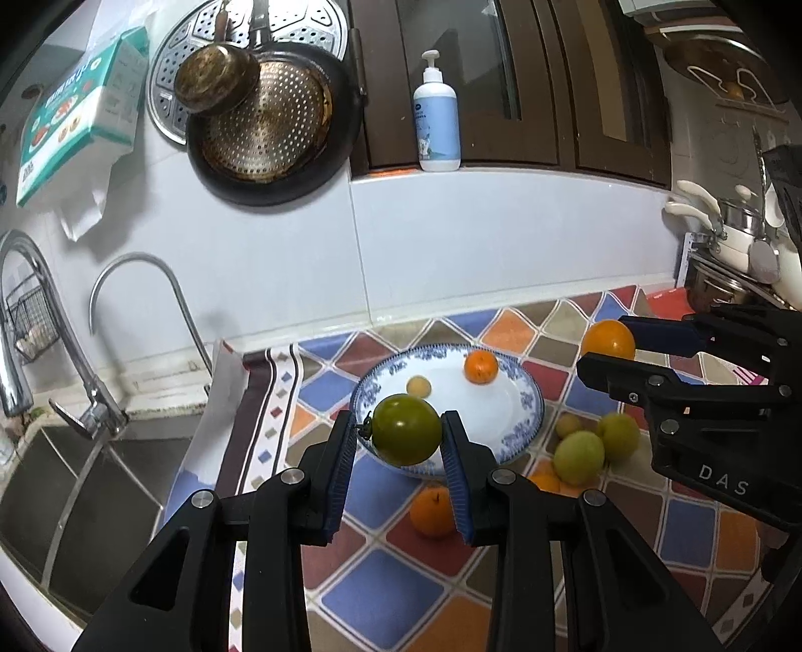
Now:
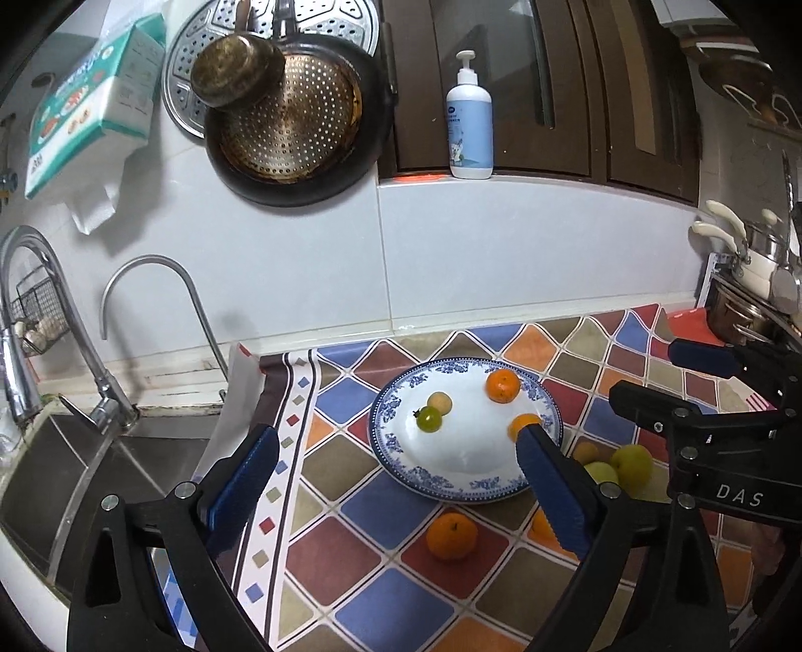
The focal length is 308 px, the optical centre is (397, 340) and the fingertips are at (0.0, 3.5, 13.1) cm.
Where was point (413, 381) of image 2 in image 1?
[393, 369]
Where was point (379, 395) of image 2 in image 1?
[359, 383]
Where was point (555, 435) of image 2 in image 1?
[536, 410]
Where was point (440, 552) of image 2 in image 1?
[425, 528]
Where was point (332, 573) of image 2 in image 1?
[317, 556]
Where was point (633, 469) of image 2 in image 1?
[617, 438]
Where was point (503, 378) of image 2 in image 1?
[480, 359]
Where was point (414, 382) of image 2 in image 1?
[394, 370]
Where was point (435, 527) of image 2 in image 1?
[418, 503]
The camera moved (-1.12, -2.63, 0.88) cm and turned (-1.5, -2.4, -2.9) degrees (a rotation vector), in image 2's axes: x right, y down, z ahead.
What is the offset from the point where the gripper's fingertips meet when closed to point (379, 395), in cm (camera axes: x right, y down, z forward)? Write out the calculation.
Same point in image 1: (359, 383)
Lens distortion: small
With the camera's turn undone = (359, 383) rotated by (1.5, 2.4, 2.9) degrees = (370, 373)
Disparity in y = 373 − 395 = -22 px
Pixels from centre = 373 − 340 = 33 px
Depth = (focal length × move down − pixels from centre × move ahead) / disparity = (308 × (-2.63) − 33 × 0.88) / (-22) = (-810.04 − 29.04) / (-22) = -839.08 / (-22) = 38.1 cm
Right of the camera = (x − centre x) × depth / focal length = (379 − 397) × 38.1 / 308 = -2.2 cm
Down from the camera = (y − centre y) × depth / focal length = (395 − 340) × 38.1 / 308 = 6.8 cm
From the fingertips = (right, down, depth) − fingertips = (-2.2, 6.8, 38.1) − (0.0, 3.5, 13.1) = (-2.2, 3.3, 25.0) cm
Between the fingers? no
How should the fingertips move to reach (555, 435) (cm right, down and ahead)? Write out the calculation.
Same point in image 1: (536, 410)
Lens distortion: too large to triangulate
Depth ≈ 29.0 cm
Right of the camera ≈ 17.0 cm
Down from the camera ≈ 10.2 cm
From the fingertips = (right, down, depth) − fingertips = (17.0, 10.2, 29.0) − (0.0, 3.5, 13.1) = (17.0, 6.7, 15.9) cm
Between the fingers? no
